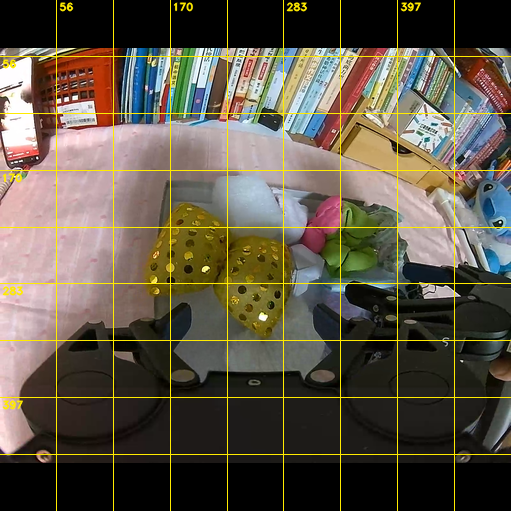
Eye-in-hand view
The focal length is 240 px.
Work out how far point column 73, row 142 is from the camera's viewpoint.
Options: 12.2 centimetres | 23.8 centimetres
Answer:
23.8 centimetres
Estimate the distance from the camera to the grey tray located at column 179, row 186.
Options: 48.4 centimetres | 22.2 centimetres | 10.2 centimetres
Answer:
22.2 centimetres
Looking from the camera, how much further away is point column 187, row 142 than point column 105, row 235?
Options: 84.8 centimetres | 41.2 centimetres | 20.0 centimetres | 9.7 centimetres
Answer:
9.7 centimetres
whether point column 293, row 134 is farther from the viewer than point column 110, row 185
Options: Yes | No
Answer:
Yes
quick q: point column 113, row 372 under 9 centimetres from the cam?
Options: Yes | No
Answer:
Yes
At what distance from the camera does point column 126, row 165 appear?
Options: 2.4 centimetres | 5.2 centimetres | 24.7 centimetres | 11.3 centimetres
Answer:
24.7 centimetres
